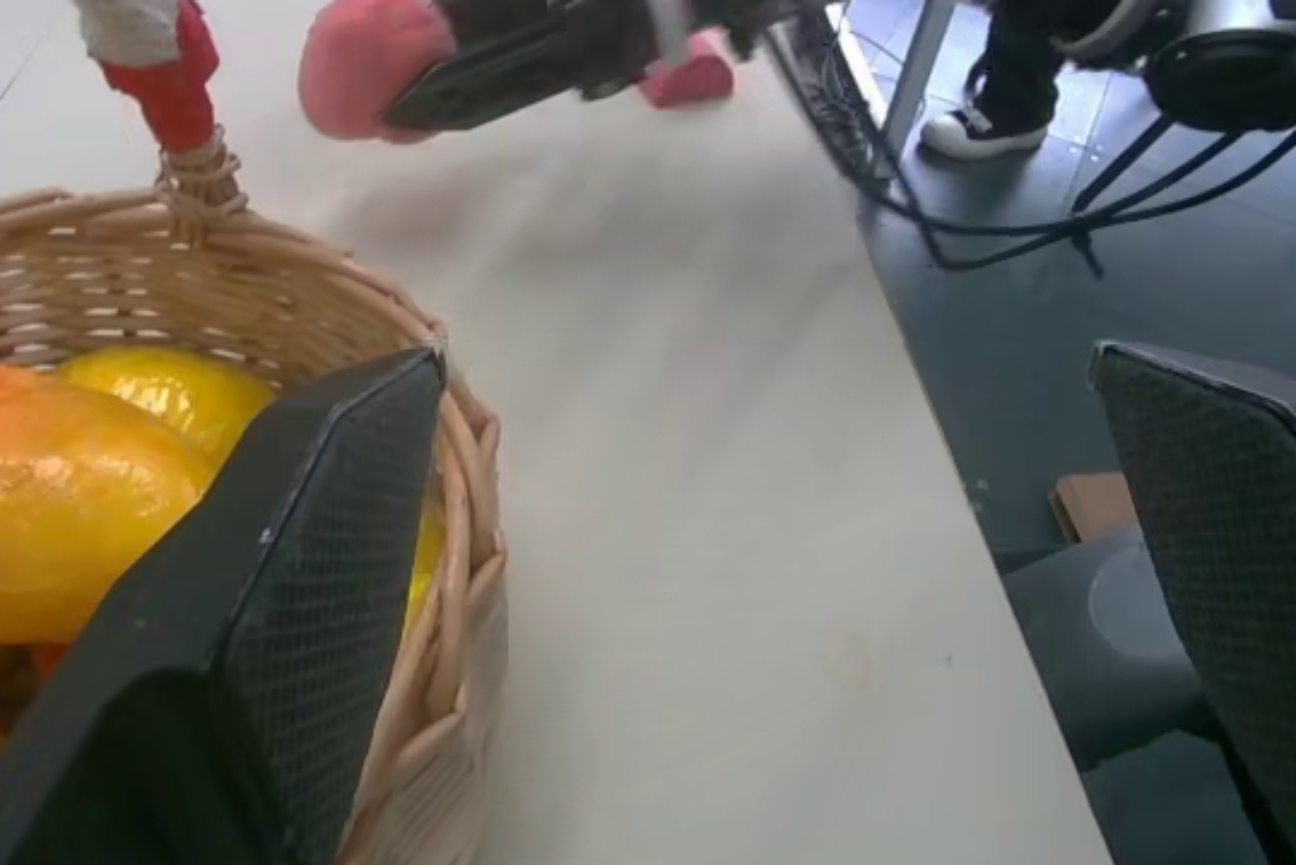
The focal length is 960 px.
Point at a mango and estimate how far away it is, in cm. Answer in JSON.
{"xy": [32, 483], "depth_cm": 19.6}
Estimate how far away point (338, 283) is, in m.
0.25
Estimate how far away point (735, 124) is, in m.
0.48
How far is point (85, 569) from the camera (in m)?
0.20
